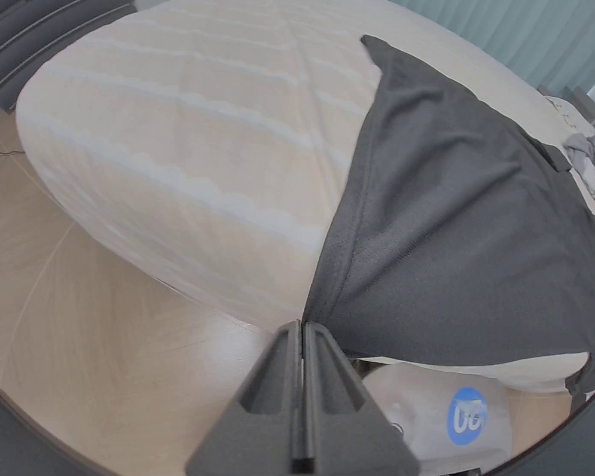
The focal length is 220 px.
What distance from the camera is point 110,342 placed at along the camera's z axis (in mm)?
408

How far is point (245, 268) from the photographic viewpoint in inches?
6.12

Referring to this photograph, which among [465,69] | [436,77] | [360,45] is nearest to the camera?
[436,77]

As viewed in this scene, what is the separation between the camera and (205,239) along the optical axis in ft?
0.49

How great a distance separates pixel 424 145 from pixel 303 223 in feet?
0.43

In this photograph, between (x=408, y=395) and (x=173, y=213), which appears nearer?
(x=173, y=213)

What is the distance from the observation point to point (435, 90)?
0.682 feet

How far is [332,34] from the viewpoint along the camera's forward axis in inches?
10.82

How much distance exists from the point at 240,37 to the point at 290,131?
0.682ft

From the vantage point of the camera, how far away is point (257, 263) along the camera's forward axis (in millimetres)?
149

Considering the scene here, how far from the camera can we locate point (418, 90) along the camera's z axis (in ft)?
0.66

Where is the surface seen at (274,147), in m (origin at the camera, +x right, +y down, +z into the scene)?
(-0.017, -0.068, 0.158)

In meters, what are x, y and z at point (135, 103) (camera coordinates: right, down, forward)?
(-0.150, -0.118, 0.153)

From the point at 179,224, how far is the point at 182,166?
0.04 metres

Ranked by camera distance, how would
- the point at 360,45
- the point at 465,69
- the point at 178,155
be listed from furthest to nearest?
the point at 465,69 → the point at 360,45 → the point at 178,155

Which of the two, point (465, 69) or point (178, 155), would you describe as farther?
point (465, 69)

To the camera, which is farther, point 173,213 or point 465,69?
point 465,69

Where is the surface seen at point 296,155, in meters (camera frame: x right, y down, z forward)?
(-0.001, -0.061, 0.158)

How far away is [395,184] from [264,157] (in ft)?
0.32

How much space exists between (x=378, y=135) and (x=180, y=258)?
0.671 ft

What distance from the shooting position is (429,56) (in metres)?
0.33

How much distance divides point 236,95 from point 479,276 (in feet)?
0.82

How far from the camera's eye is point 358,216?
137 millimetres
